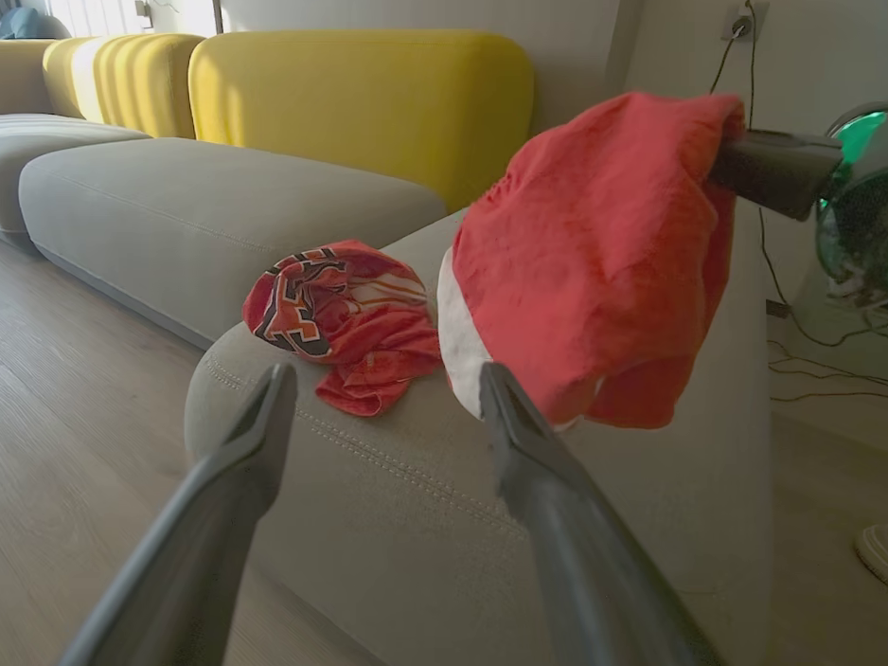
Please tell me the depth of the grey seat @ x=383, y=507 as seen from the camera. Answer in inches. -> The depth is 14.9 inches.
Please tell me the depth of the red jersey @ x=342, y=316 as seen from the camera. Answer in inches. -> The depth is 17.3 inches.
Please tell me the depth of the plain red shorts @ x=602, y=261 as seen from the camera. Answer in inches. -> The depth is 6.7 inches.
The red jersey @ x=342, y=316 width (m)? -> Roughly 0.165 metres.
